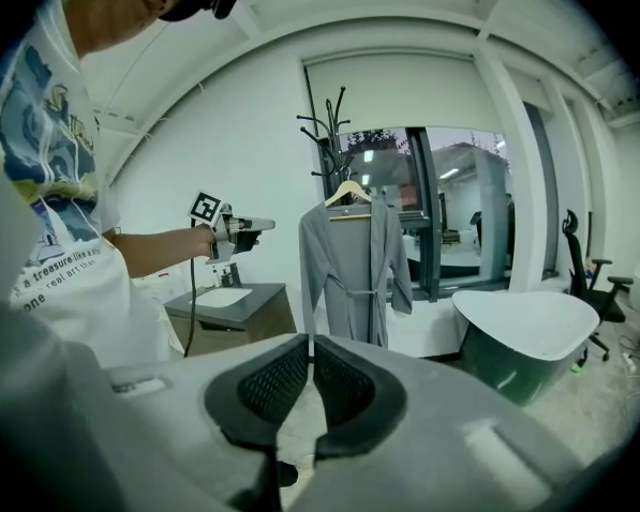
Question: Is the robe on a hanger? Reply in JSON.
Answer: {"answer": "yes"}

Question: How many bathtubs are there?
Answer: There is one bathtub.

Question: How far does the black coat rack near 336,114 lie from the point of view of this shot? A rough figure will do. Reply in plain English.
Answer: Roughly 23in.

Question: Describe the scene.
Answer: A fisheye view shows a bright room with white walls and large windows, where a grey robe hangs from a coat rack. A person on the left holds a handheld gripper device near a sink cabinet, and a bathtub and an office chair are on the right. Dark gripper jaws fill the bottom of the view.

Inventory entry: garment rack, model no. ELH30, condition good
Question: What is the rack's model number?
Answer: ELH30

